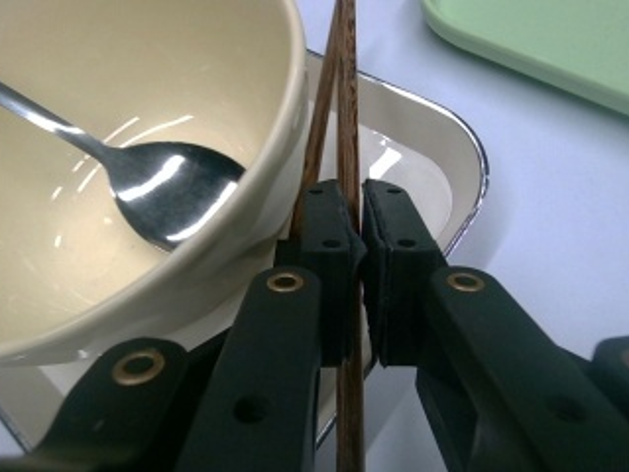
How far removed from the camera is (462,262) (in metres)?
0.133

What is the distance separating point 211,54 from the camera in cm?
14.0

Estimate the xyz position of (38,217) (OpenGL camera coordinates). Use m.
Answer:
(-0.096, 0.007, -0.150)

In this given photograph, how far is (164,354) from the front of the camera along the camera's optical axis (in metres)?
0.064

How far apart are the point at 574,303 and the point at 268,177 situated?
9.8 cm

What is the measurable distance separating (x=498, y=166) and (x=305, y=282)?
10.0 centimetres

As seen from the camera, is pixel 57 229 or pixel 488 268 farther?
pixel 57 229

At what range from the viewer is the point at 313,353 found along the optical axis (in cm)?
6.1

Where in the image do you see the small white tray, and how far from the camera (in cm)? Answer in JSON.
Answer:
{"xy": [457, 156], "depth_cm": 13.9}

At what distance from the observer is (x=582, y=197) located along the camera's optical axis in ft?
0.442

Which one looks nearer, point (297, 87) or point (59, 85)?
point (297, 87)

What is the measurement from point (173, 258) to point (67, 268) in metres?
0.100

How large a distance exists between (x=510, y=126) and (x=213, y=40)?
0.348 ft

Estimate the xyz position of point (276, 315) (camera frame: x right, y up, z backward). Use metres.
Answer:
(-0.006, -0.013, -0.068)

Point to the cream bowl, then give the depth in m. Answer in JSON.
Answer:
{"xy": [26, 177], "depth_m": 0.148}

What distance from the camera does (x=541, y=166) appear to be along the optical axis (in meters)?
0.142

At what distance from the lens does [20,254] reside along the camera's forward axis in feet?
0.464

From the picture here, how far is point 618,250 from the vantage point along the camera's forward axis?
0.412ft
